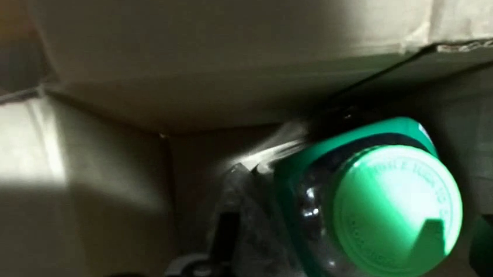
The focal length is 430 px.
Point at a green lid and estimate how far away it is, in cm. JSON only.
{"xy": [394, 213], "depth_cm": 17.9}
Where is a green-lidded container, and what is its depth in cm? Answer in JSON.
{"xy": [368, 195], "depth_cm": 18.0}
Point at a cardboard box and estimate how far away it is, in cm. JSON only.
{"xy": [51, 195], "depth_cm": 13.6}
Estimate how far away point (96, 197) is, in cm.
15.9
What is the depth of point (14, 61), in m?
0.383
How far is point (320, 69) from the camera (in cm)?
15.6
